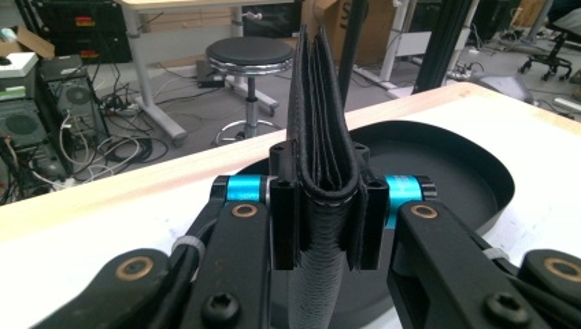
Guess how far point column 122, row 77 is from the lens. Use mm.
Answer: 1927 mm
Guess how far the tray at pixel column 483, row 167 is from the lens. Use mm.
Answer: 313 mm
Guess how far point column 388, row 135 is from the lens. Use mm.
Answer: 357 mm
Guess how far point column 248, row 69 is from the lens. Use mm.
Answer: 973 mm
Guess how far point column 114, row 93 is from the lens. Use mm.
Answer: 1652 mm
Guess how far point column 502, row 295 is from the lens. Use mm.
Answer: 49 mm
